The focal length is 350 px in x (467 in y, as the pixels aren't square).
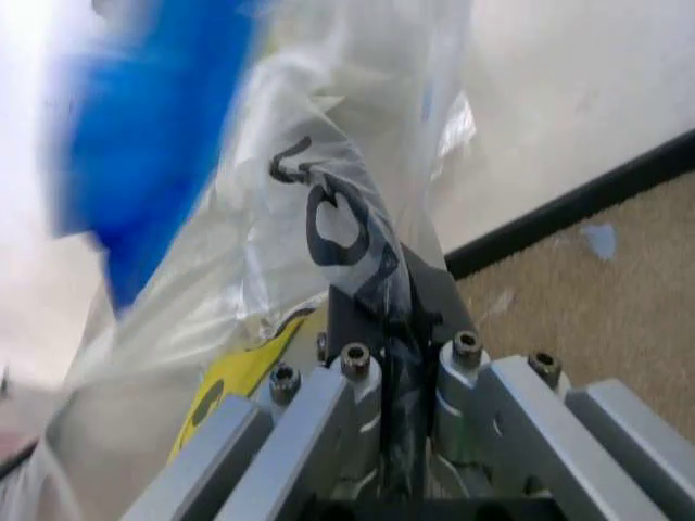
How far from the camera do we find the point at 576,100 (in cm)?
44.4

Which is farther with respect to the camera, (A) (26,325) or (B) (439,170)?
(A) (26,325)

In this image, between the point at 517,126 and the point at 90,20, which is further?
the point at 517,126

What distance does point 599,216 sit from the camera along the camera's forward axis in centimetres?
52.5

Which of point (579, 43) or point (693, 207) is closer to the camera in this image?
point (579, 43)

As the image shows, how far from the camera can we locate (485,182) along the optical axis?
50.0 cm

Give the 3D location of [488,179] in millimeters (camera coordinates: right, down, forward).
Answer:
(204, -90, 498)

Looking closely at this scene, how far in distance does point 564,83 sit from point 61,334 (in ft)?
2.720

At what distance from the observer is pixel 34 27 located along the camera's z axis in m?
0.358

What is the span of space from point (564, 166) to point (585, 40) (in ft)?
0.431

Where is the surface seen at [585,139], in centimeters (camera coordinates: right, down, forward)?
(33.0, -12.8, 47.5)

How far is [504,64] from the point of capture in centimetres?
41.4

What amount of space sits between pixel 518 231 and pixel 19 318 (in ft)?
2.690

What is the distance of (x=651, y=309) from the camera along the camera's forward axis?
0.440 m

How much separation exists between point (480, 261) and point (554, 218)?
117 millimetres

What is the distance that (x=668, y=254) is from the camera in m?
0.460

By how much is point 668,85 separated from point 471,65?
0.872 ft

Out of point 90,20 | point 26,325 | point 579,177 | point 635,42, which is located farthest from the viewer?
point 26,325

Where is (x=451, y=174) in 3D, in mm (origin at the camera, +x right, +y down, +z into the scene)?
(149, -94, 489)

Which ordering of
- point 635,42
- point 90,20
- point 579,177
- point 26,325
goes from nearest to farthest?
point 90,20, point 635,42, point 579,177, point 26,325

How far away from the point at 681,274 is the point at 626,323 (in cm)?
8.4

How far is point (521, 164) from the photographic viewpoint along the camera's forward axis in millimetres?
488

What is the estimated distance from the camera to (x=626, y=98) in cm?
44.9
